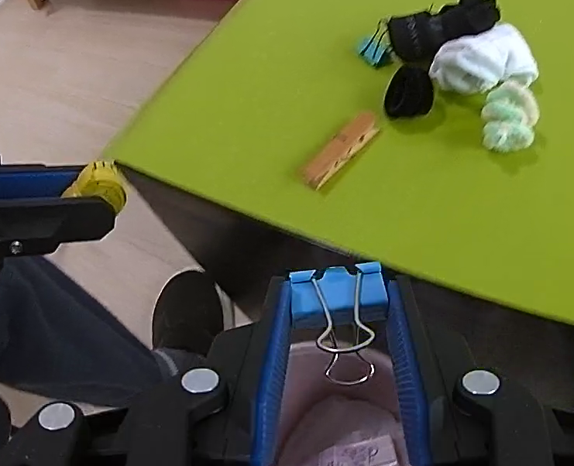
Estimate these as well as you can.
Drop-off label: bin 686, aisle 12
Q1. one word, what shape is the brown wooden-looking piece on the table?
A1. Rectangular

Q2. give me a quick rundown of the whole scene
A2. A gripper is holding a blue binder clip near the edge of a green tabletop, with a pale pinkish container below. On the table are a wooden-looking piece, some black items, another clip, a bundled white cloth and a pale green bunched-up item. A person's leg and dark shoe are visible on the floor at the left.

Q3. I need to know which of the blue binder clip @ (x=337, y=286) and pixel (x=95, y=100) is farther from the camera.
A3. pixel (x=95, y=100)

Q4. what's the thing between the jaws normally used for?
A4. Holding papers together

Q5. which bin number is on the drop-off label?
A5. The drop-off label says bin 686.

